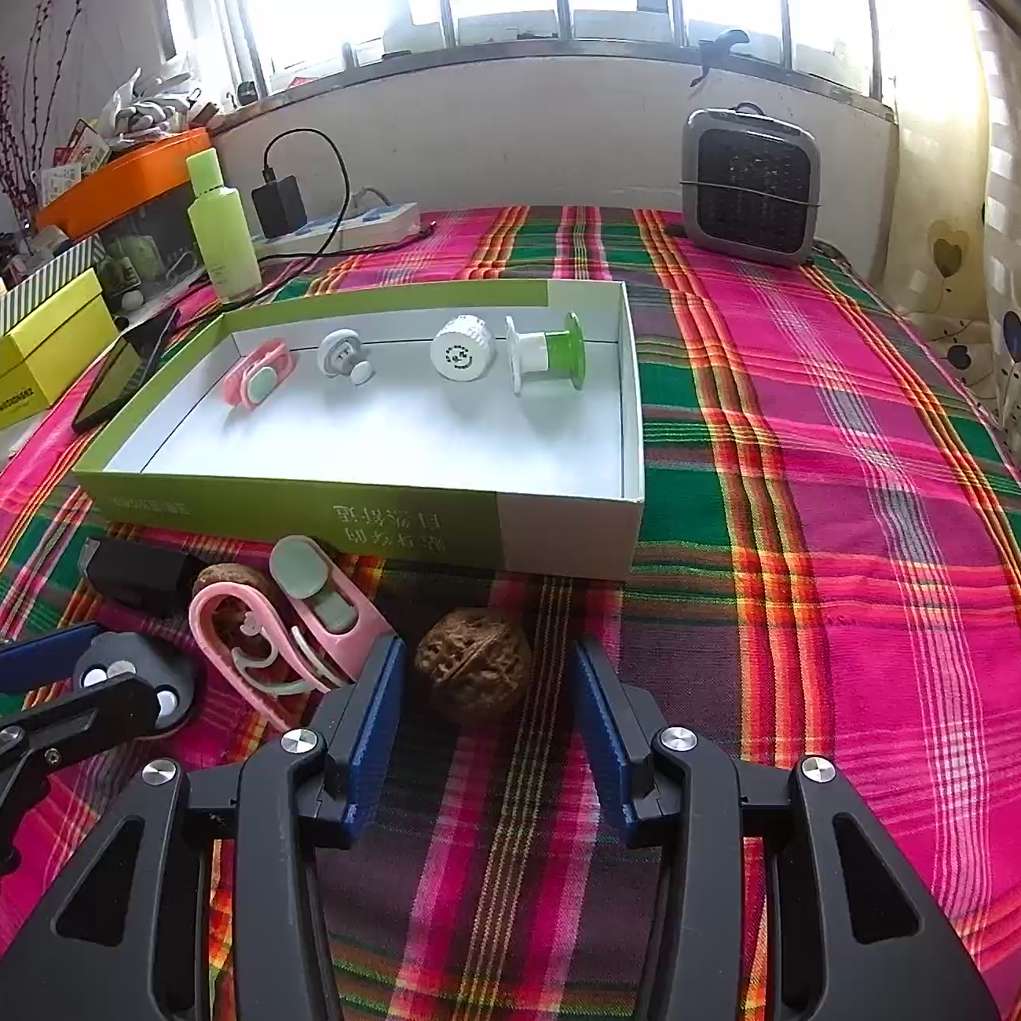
To list the walnut near 475,657 ahead of the pink clip near 270,363 when naming things across the image from one edge to the other, which edge, left or right, do you begin at?
Answer:
right
If the image is revealed gradually from the bottom up, which of the grey heater near 750,168 or the pink clip near 270,363 appears last?
Answer:
the grey heater
Viewed from the camera, which direction does the pink clip near 270,363 move if it trades places with the walnut near 475,657: right or left?
Answer:
right
If the robot must leave behind whichever item appears nearer the bottom of the photo, which of the pink clip near 270,363 or the walnut near 475,657 does it take?
Answer:
the pink clip
If a background remover erased everything farther away than the nearer of the pink clip near 270,363 and the walnut near 475,657, would the pink clip near 270,363 be erased?
Answer:
yes
